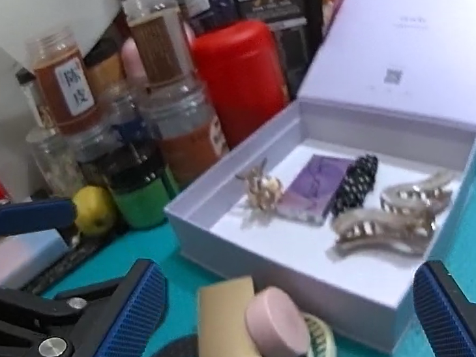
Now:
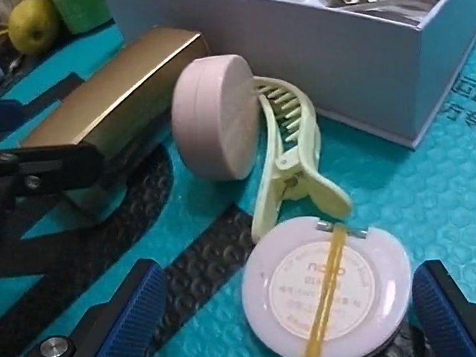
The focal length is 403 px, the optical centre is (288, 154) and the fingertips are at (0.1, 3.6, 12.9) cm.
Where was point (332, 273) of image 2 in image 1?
out of view
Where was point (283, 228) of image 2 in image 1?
out of view
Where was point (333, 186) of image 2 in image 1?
out of view
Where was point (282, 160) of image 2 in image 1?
out of view
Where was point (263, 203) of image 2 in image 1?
out of view
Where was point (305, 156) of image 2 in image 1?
out of view
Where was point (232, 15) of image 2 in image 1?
[268, 256]
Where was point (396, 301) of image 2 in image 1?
out of view
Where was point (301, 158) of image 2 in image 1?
out of view
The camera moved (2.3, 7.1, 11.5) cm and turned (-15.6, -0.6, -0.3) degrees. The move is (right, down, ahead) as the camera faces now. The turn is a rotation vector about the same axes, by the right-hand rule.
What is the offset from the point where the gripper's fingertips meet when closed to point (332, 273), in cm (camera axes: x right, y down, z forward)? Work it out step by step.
Match in image 1: out of view, so can't triangulate
Depth by eye ≈ 12.3 cm
Right of the camera ≈ 1.4 cm
Down from the camera ≈ 3.8 cm
Offset = (right, down, depth) - fingertips = (1.4, 3.8, 12.3) - (0.1, 3.6, 12.9) = (1.3, 0.2, -0.6) cm
Would closing now pinch that exact spot? yes
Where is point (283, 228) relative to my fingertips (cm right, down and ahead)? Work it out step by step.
Match in image 1: out of view, so can't triangulate
Depth by eye ≈ 13.8 cm
Right of the camera = (x - centre x) × depth / focal length = (283 - 288) × 13.8 / 403 = -0.2 cm
Down from the camera = (y - centre y) × depth / focal length = (228 - 154) × 13.8 / 403 = 2.5 cm
Offset = (right, down, depth) - fingertips = (-0.2, 2.5, 13.8) - (0.1, 3.6, 12.9) = (-0.3, -1.1, 0.9) cm
Would closing now pinch that exact spot? maybe
